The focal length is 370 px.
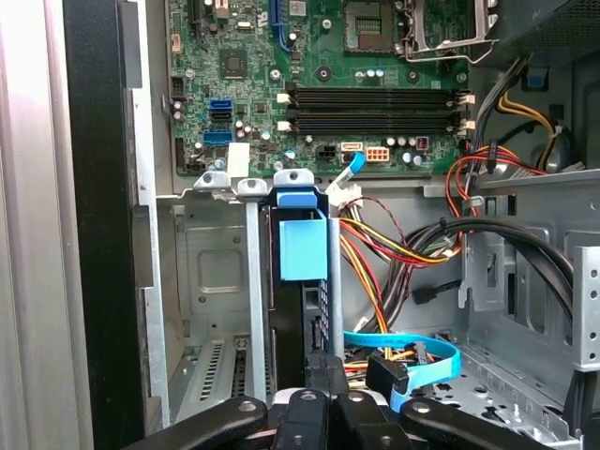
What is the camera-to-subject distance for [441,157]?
1.028ft

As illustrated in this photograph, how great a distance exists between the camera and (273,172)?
297mm

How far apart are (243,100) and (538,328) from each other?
0.978ft

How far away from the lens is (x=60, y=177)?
0.295m

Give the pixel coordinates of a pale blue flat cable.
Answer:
(433, 373)

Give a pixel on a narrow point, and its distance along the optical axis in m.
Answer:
(323, 370), 0.139 m

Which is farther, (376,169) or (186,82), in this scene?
(376,169)

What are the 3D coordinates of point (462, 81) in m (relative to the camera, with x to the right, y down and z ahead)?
(0.137, -0.125, 0.310)

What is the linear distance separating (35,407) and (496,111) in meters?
0.463

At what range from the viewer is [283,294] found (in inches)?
6.51

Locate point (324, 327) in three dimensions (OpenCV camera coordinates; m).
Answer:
(0.011, 0.045, 0.171)

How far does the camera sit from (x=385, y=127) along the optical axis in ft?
0.985

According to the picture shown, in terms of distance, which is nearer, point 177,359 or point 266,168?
point 177,359

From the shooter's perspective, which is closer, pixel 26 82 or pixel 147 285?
pixel 147 285

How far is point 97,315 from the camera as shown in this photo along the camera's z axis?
0.136m

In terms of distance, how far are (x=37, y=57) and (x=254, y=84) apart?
0.172 metres

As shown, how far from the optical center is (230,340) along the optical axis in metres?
0.301

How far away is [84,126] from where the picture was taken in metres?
0.132

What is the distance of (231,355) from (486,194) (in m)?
0.233
